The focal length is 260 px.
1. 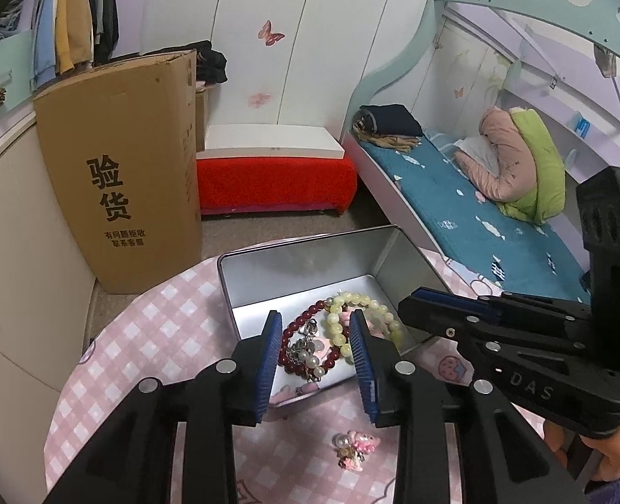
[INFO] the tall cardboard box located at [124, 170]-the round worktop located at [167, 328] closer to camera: The round worktop
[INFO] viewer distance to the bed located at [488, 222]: 97.6 centimetres
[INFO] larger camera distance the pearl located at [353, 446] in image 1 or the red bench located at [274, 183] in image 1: The red bench
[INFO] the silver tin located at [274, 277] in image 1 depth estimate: 19.3 centimetres
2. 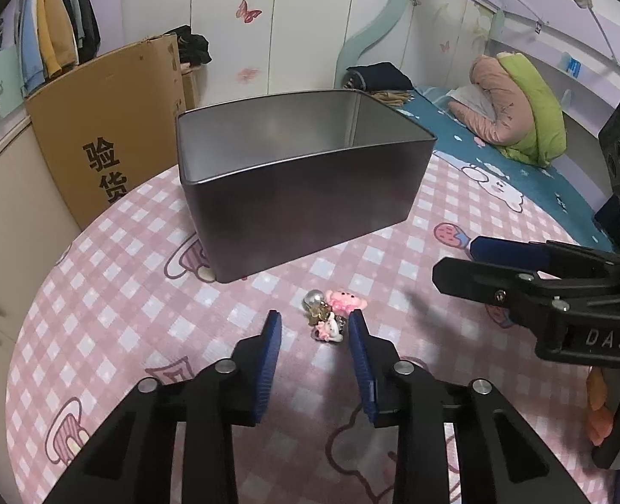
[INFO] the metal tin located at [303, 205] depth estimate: 12.8 centimetres
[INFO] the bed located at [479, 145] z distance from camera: 101.6 centimetres
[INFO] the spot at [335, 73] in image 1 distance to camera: 115.7 centimetres
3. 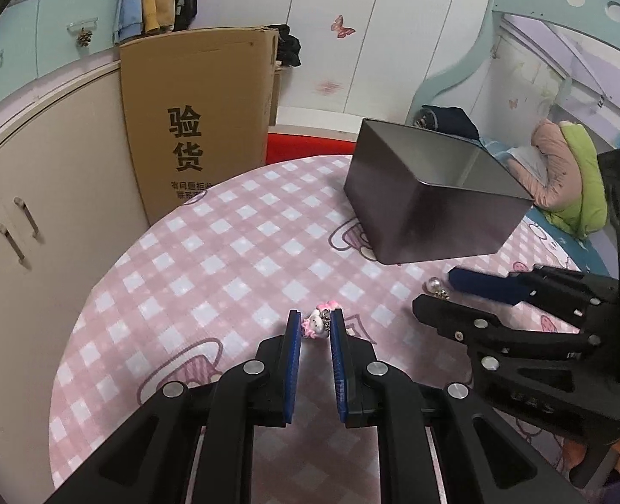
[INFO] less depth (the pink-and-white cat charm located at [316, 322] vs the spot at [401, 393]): The spot at [401, 393]
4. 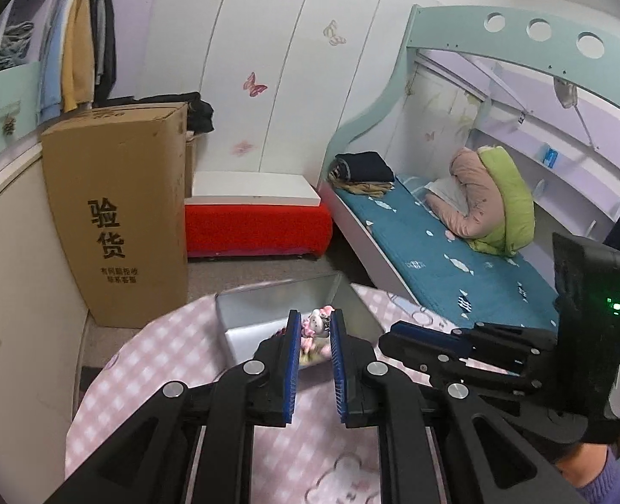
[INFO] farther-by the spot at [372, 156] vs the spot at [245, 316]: 116.0 centimetres
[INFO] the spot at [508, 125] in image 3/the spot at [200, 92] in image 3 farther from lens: The spot at [508, 125] in image 3
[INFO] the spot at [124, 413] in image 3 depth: 8.7 centimetres
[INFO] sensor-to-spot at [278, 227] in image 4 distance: 131.4 centimetres
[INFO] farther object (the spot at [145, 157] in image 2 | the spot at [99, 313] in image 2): The spot at [145, 157] in image 2
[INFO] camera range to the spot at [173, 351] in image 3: 11.7 centimetres
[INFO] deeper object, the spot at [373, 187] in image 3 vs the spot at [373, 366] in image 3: The spot at [373, 187] in image 3
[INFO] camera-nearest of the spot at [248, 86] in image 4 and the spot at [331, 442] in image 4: The spot at [331, 442] in image 4
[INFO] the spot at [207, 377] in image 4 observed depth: 23.1 centimetres
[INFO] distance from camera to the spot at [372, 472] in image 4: 18.0 centimetres
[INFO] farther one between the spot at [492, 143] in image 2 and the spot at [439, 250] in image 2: The spot at [492, 143] in image 2
